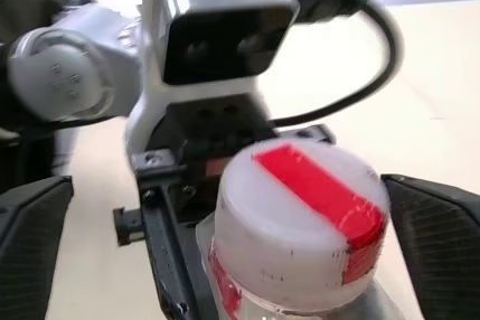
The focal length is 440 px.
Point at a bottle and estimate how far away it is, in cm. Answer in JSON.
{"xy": [291, 240], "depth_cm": 8.4}
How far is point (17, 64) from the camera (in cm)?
25.9
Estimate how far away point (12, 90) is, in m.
0.268
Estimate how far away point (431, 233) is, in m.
0.082
